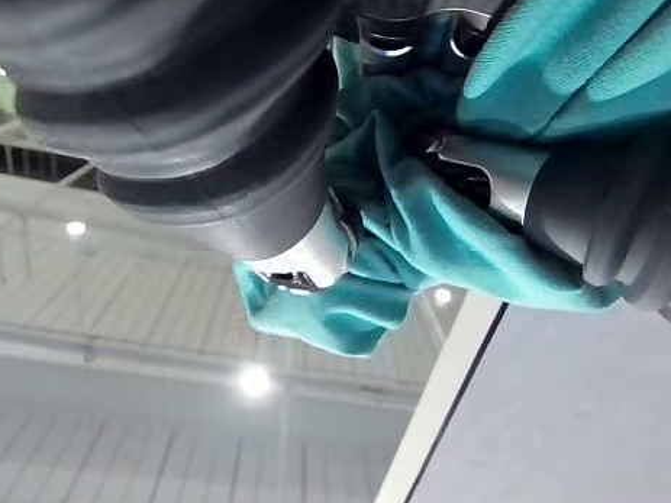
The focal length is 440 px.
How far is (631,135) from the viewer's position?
0.085 meters

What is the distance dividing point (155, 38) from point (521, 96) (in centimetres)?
6.7

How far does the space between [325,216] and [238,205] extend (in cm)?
2.3

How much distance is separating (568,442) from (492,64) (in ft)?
2.022

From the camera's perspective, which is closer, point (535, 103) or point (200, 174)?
point (200, 174)

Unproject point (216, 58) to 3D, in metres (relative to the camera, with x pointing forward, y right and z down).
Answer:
(0.046, -0.013, -0.020)

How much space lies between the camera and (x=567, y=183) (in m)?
0.087

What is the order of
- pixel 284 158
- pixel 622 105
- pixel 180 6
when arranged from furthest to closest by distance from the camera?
pixel 622 105, pixel 284 158, pixel 180 6

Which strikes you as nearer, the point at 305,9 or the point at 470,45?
the point at 305,9

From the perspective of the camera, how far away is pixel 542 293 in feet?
0.323

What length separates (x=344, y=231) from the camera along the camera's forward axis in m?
0.089

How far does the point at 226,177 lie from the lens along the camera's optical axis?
0.060 meters

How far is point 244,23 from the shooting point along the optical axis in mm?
44

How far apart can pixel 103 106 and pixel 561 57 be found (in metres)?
0.074

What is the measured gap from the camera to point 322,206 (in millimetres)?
79

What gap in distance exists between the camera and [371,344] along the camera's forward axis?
145mm

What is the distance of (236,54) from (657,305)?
8.9cm

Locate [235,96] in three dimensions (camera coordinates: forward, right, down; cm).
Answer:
(4.9, -1.1, -1.8)

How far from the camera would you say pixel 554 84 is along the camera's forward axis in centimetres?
8.0

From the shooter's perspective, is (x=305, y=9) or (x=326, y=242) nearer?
(x=305, y=9)

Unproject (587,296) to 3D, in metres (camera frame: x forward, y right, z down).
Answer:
(0.096, 0.053, 0.009)

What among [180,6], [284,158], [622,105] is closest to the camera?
[180,6]

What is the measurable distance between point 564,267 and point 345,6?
2.74 inches
